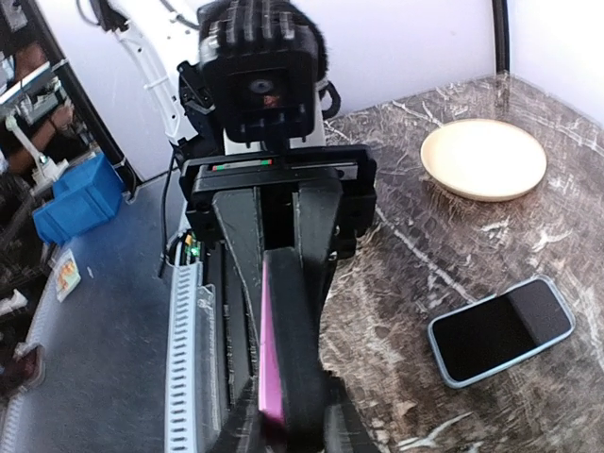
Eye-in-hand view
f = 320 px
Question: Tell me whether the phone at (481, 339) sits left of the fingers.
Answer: no

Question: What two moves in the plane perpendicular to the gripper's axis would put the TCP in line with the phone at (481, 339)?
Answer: right by 179 millimetres and down by 122 millimetres

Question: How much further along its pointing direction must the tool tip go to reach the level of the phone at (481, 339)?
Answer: 128 millimetres

